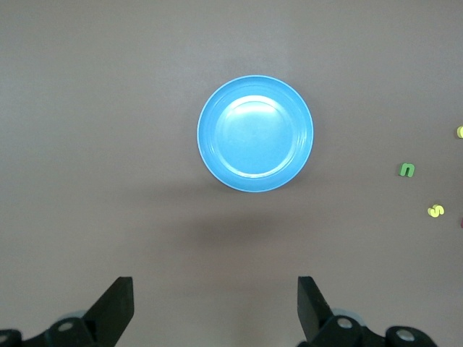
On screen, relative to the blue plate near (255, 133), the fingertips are lower.
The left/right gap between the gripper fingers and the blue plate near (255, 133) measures 5 centimetres right.
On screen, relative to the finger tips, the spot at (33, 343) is lower.
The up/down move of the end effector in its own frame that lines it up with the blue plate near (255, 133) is 11 centimetres up.
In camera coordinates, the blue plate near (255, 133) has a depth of 49 centimetres.
